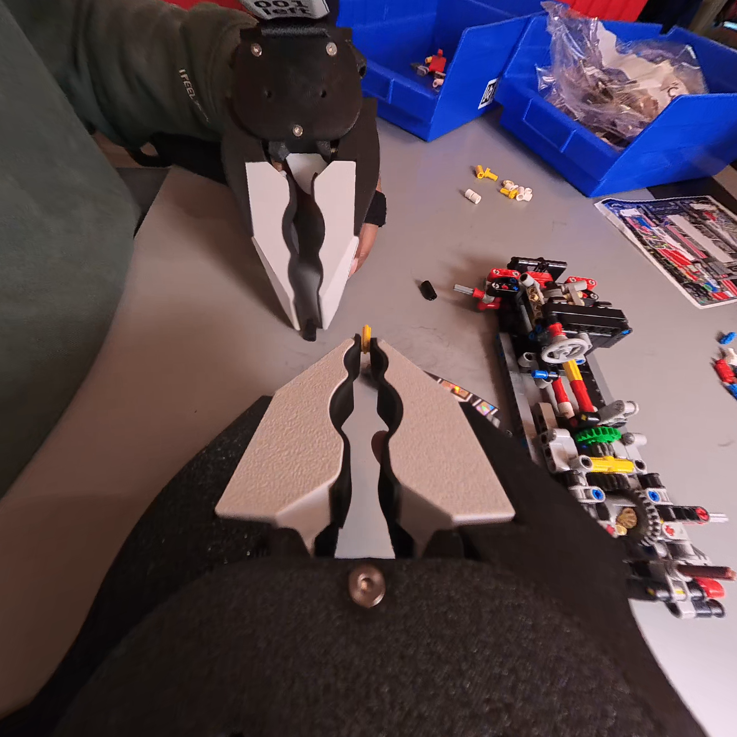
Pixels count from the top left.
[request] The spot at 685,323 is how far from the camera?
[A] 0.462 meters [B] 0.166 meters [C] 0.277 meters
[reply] C
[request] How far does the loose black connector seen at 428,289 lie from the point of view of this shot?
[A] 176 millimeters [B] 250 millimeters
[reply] B
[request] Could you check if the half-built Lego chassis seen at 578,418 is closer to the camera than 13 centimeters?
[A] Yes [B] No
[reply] B
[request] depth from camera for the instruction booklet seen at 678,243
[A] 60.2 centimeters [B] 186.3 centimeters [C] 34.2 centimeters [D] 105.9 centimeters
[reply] C
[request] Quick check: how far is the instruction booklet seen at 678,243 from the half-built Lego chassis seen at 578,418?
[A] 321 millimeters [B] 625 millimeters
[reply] A
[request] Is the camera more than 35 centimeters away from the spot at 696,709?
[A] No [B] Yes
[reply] A
